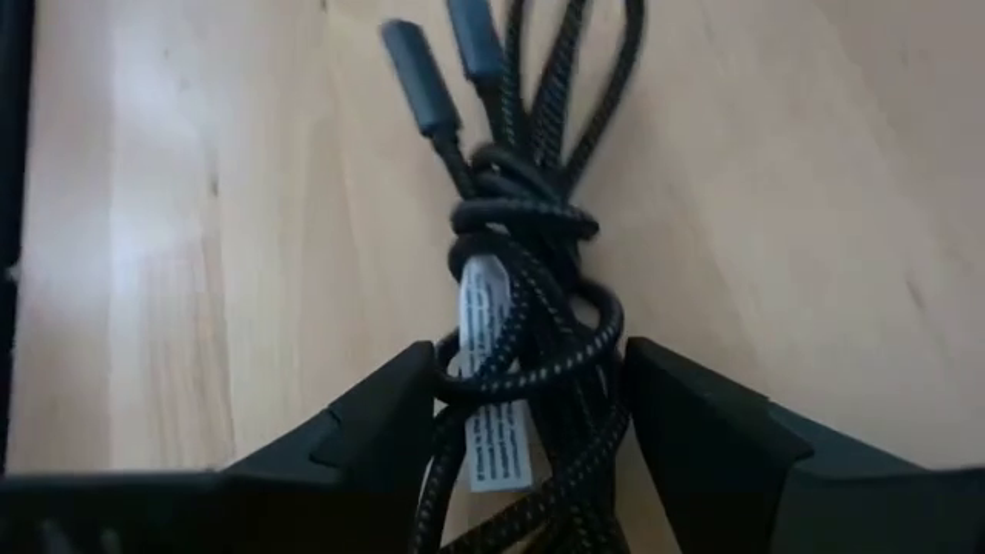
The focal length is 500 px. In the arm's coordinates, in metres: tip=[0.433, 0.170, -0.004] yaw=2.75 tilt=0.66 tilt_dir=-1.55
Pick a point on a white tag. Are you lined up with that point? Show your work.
White tag: at (497, 447)
Where the gripper would land if lowered vertically: (540, 363)
Gap right in the image ≈ -0.007 m
Gap up in the image ≈ -0.017 m
Image right, in the arm's axes = (cos(yaw), sin(yaw)) = (cos(2.75), sin(2.75)) = (-0.924, 0.382)
Image up, in the arm's axes = (-sin(yaw), cos(yaw)) = (-0.382, -0.924)
Move = gap right × image right + gap up × image up = -0.007 × (-0.924, 0.382) + (-0.017) × (-0.382, -0.924) = (0.013, 0.013) m
Goal = tip + move = (0.433, 0.170) + (0.013, 0.013) = (0.446, 0.183) m
Length of the move = √(0.013² + 0.013²) = 0.018 m
Lined up (within 0.02 m)? 0.018 < 0.02, so yes
